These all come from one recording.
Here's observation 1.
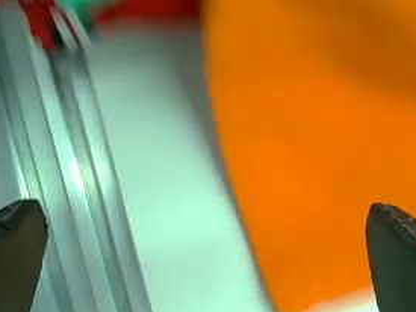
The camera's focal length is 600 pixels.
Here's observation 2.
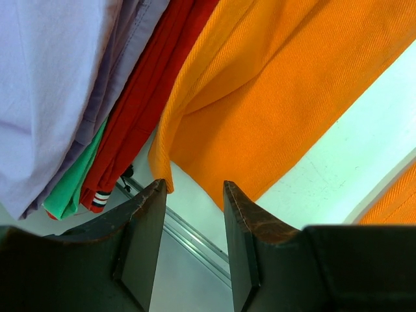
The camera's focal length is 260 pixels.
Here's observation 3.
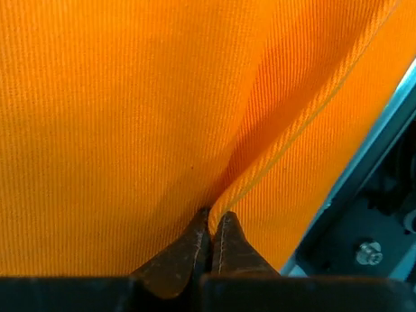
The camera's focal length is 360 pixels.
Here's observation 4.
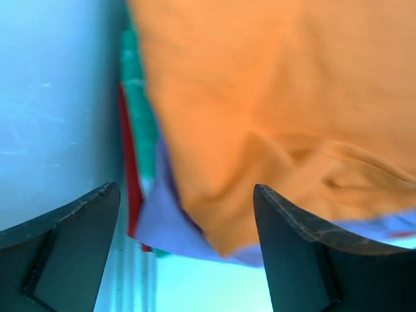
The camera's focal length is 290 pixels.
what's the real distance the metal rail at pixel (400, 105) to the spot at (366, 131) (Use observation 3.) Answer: Taking depth into account, the metal rail at pixel (400, 105) and the spot at (366, 131) are 2.9cm apart.
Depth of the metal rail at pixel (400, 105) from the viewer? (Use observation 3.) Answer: In camera coordinates, the metal rail at pixel (400, 105) has a depth of 16.8cm.
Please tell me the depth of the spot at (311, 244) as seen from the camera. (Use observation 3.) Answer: The range from the camera to the spot at (311, 244) is 17.6cm.
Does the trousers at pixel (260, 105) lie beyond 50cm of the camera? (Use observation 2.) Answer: No
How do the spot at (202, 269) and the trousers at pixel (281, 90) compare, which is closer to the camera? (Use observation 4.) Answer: Of the two, the spot at (202, 269) and the trousers at pixel (281, 90), the one nearest the camera is the trousers at pixel (281, 90).
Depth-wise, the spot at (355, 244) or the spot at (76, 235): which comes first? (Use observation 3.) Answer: Of the two, the spot at (355, 244) and the spot at (76, 235), the one nearest the camera is the spot at (76, 235).
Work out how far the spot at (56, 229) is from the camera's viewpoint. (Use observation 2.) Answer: Looking through the camera, the spot at (56, 229) is about 25.1cm away.
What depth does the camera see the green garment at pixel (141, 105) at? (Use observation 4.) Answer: The green garment at pixel (141, 105) is at a depth of 28.2cm.
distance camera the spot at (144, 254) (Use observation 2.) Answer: The spot at (144, 254) appears at a camera distance of 9.7cm.
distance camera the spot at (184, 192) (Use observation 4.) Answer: The distance between the lens and the spot at (184, 192) is 22.9cm.
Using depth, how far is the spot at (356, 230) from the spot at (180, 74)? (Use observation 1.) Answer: The segment joining the spot at (356, 230) and the spot at (180, 74) has a length of 12.6cm.
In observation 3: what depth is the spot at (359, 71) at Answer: Looking through the camera, the spot at (359, 71) is about 14.4cm away.
